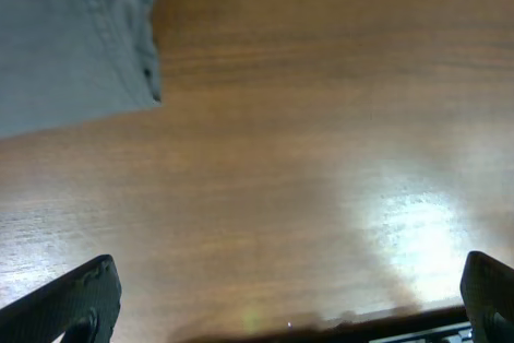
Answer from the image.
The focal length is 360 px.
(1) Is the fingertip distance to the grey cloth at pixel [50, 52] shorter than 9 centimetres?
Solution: no
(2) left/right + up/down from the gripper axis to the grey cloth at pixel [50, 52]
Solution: 13.8 centimetres to the left; 3.2 centimetres up
